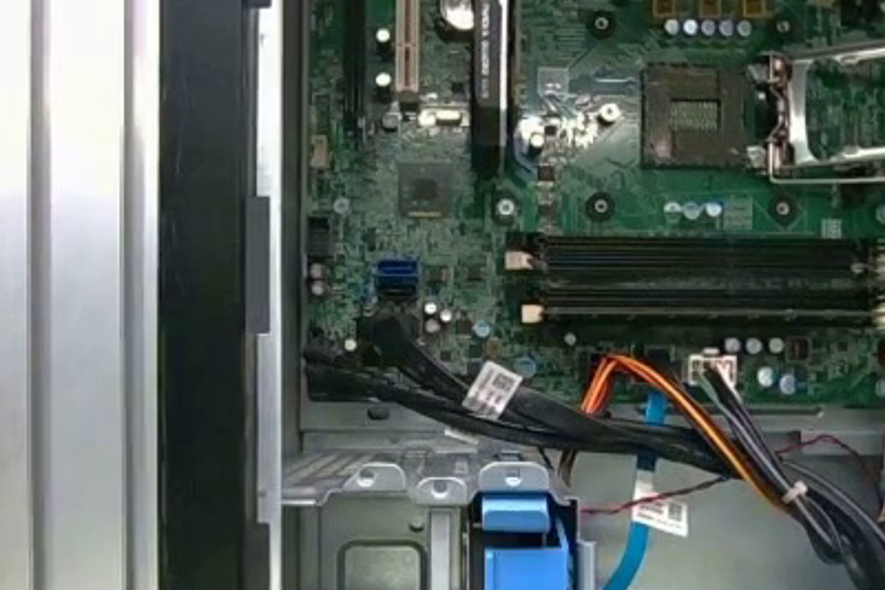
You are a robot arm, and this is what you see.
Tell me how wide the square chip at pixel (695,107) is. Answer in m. About 0.042 meters.
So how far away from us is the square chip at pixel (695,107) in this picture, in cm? The camera is 35.8 centimeters from the square chip at pixel (695,107).
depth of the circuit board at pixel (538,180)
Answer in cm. Estimated at 35.6 centimeters.
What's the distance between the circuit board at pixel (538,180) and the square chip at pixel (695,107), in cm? ~7.1 centimeters
